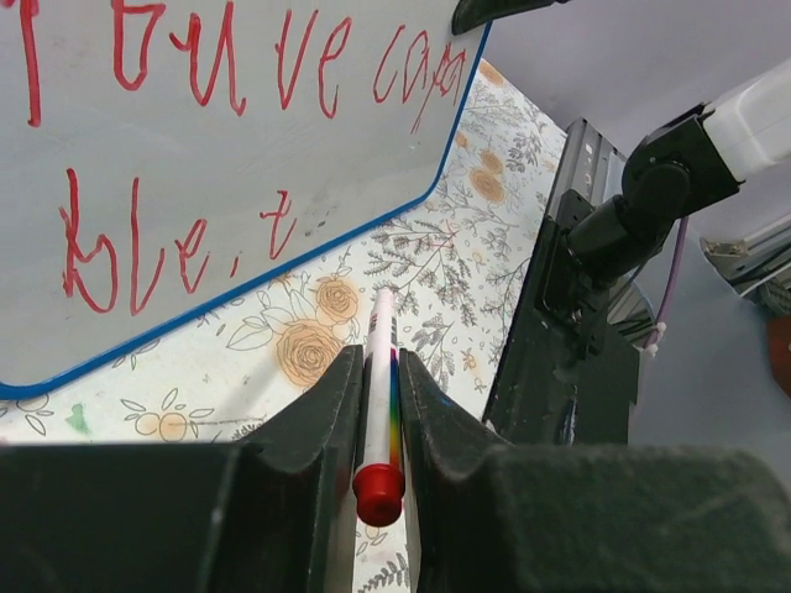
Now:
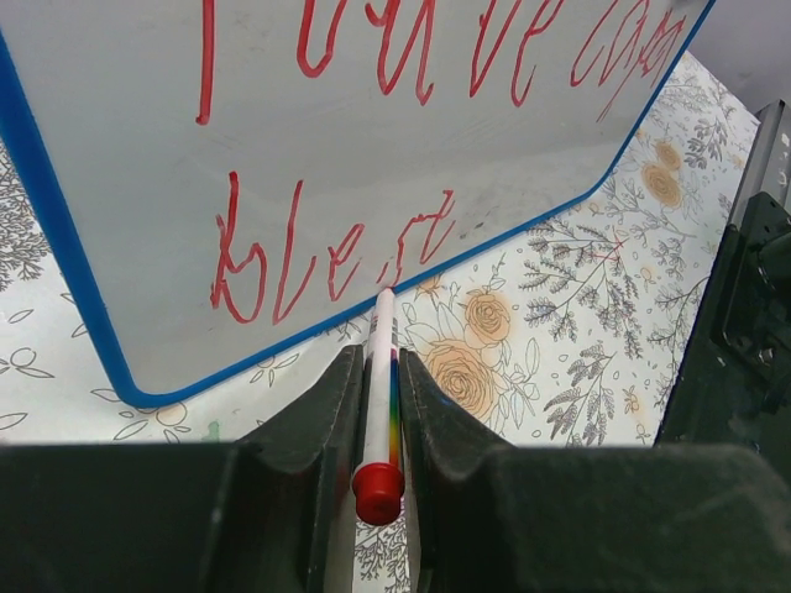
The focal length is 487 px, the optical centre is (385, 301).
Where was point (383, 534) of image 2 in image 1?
hidden
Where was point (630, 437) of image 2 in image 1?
[470, 389]
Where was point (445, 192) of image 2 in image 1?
[280, 192]
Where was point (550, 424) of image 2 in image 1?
hidden
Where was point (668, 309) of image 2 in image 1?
[497, 285]
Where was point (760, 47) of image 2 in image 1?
[560, 75]
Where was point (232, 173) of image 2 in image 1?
[69, 170]
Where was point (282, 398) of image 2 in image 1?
[146, 380]
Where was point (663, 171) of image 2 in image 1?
[488, 174]
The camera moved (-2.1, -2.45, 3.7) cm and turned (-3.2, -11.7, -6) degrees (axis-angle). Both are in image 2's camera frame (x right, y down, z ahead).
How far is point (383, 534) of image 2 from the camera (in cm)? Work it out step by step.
In image 1: hidden, so can't triangulate
Depth by eye ≈ 18.3 cm
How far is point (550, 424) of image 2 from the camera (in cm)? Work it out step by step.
In image 1: hidden, so can't triangulate
Depth by eye ≈ 23.4 cm
